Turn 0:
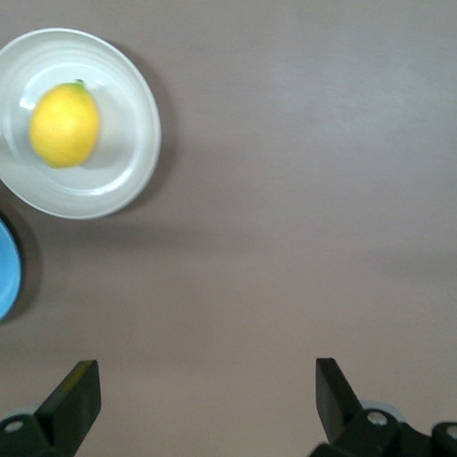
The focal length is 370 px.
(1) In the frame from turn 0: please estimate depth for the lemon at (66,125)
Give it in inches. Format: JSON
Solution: {"estimate_in": 13.4}
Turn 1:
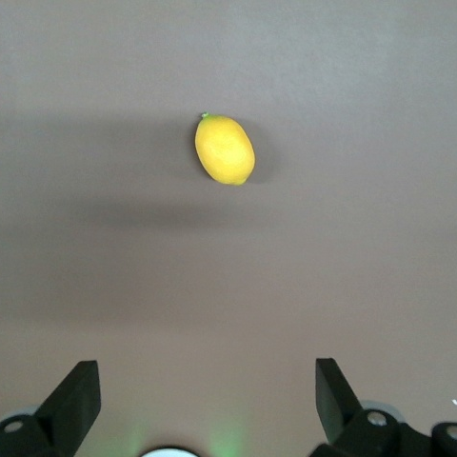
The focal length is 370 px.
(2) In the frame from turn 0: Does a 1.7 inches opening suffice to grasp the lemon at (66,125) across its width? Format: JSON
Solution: {"estimate": false}
